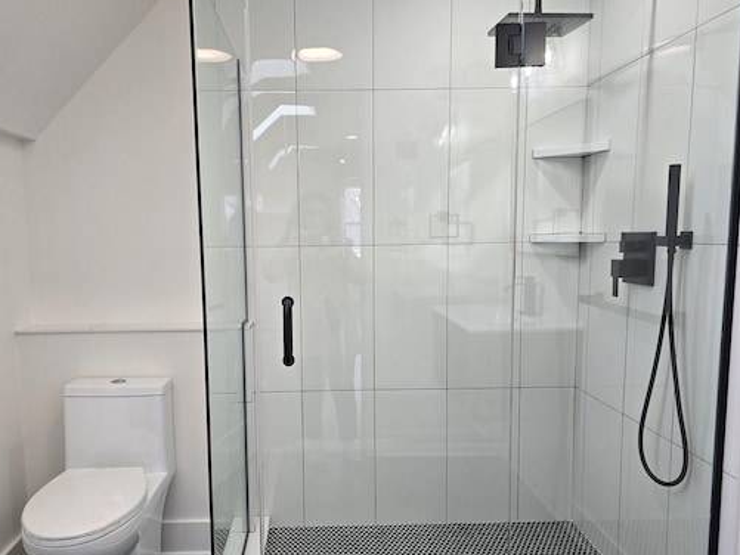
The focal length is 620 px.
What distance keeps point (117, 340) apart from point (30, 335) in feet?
1.19

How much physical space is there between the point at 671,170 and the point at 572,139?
31cm

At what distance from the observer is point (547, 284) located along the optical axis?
2023 mm

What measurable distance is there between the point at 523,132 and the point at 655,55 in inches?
16.6

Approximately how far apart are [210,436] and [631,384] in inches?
52.3

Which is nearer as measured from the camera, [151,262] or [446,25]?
[446,25]

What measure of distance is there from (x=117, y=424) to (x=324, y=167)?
134cm

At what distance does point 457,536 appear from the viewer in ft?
6.82

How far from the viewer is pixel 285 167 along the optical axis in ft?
6.45

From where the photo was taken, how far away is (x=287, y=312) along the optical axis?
1962 mm

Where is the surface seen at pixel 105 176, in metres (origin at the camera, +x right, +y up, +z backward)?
(-1.13, 0.43, -2.58)

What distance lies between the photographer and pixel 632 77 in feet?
6.50

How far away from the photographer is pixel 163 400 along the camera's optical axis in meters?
2.44

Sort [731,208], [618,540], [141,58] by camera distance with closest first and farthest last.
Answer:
[731,208]
[618,540]
[141,58]

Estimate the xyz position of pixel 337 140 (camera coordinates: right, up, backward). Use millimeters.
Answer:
(-105, 432, -1978)

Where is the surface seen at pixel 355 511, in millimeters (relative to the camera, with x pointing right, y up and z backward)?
(-52, -810, -2101)

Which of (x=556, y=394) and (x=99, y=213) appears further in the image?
(x=99, y=213)

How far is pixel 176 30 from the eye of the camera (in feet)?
8.41

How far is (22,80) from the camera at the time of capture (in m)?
2.19

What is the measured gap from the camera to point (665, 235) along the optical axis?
1.90m

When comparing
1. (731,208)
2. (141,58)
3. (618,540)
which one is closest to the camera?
(731,208)

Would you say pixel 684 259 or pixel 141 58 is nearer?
pixel 684 259

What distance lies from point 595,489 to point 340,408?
901mm
